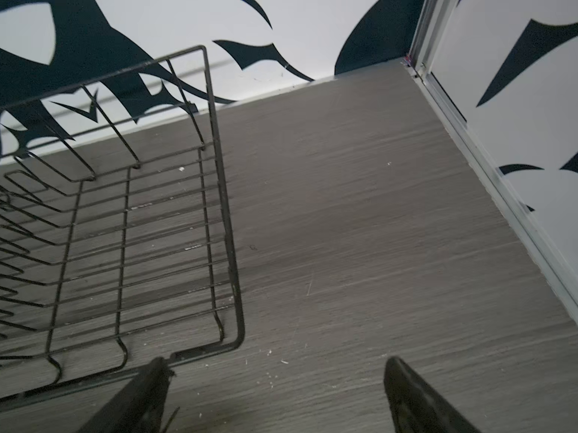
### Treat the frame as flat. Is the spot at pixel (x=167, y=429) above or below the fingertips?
below

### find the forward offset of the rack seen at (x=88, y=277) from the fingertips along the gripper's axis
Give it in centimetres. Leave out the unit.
20.8

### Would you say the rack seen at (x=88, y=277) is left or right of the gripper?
left

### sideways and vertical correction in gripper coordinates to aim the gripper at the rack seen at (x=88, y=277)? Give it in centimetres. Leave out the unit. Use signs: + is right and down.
[-24.6, 11.8]

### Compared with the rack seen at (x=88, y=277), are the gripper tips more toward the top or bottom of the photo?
bottom

